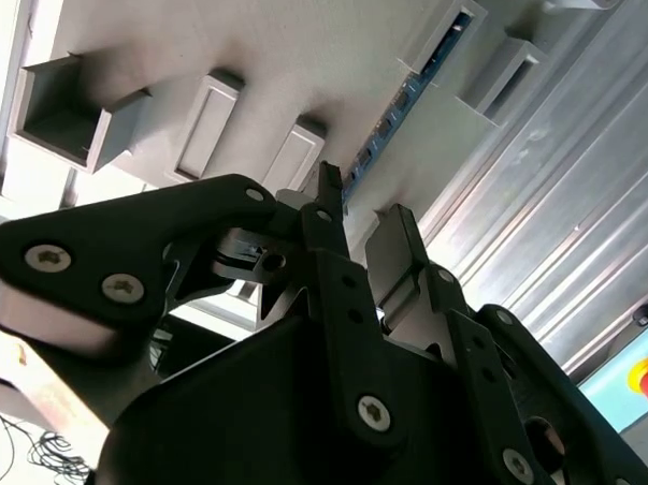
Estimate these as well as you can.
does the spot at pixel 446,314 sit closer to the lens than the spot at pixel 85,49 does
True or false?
True
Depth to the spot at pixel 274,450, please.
62 millimetres
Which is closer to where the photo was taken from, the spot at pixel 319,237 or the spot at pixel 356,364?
The spot at pixel 356,364
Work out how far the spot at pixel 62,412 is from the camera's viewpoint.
66 millimetres
